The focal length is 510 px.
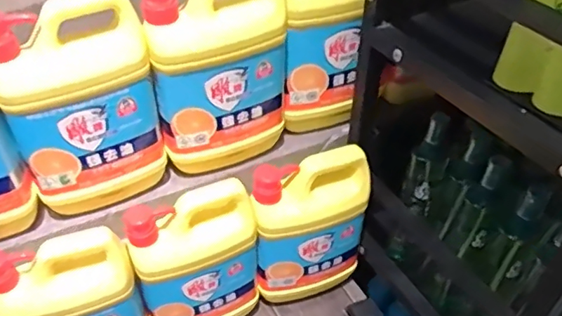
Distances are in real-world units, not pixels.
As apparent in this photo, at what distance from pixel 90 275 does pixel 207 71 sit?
9.63 inches

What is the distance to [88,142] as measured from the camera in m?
0.504

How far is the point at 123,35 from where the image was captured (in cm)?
49.4

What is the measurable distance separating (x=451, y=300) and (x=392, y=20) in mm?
324

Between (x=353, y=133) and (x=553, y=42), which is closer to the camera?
(x=553, y=42)

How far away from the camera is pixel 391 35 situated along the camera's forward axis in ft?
1.839

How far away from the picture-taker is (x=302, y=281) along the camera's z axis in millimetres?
676

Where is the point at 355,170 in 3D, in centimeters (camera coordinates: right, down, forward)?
(8.6, 1.6, 61.6)

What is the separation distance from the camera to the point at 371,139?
2.107 ft

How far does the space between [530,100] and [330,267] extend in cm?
33.1

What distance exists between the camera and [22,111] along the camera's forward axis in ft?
1.489

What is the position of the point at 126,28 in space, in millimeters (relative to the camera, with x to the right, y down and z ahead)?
(-147, -122, 492)

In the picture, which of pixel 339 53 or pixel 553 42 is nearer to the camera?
pixel 553 42

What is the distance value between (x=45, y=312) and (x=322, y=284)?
36.2cm

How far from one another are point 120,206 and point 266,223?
17.2cm

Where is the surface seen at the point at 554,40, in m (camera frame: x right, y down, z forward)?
(0.203, -0.086, 0.420)

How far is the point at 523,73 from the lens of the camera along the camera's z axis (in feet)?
1.449

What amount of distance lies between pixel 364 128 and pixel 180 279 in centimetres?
27.9

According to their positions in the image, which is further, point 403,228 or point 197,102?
point 403,228

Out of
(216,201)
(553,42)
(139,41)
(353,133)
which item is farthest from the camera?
(353,133)

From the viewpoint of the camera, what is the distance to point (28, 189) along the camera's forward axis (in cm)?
51.2

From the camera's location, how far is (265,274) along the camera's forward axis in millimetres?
651

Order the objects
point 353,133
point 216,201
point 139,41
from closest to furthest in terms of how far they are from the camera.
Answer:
point 139,41 < point 216,201 < point 353,133
